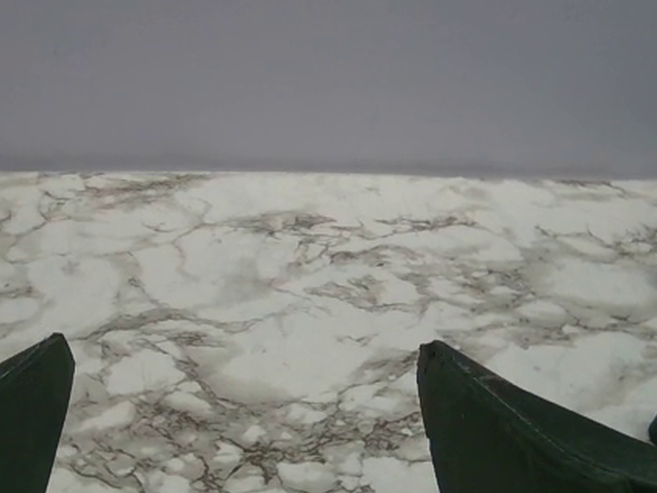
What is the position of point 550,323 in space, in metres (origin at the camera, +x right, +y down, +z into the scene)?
(0.190, 0.067, 0.544)

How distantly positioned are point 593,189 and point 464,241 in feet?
0.623

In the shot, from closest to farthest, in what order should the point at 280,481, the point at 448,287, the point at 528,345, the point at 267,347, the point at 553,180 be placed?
1. the point at 280,481
2. the point at 267,347
3. the point at 528,345
4. the point at 448,287
5. the point at 553,180

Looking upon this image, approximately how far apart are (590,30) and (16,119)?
55.3cm

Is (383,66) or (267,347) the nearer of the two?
(267,347)

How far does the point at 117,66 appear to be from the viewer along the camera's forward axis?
21.98 inches

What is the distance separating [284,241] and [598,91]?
35.1cm

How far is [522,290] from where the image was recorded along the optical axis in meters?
0.569

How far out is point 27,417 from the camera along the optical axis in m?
0.115

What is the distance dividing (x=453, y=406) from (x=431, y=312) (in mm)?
418

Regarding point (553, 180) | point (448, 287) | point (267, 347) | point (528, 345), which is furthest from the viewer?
point (553, 180)

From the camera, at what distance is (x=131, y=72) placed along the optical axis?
565 millimetres

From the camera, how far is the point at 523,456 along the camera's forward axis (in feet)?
0.299

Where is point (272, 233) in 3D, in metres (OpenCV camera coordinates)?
(-0.054, -0.012, 0.583)

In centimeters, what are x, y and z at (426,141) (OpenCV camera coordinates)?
(10.1, -10.9, 66.0)

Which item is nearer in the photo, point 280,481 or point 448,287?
point 280,481

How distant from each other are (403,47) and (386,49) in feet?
0.052

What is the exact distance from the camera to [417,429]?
1.472 feet

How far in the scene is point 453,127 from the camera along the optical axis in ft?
2.141

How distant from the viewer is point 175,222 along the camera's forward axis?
577mm

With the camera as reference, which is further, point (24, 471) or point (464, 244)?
point (464, 244)

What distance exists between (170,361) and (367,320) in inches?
6.56

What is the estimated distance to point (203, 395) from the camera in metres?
0.444
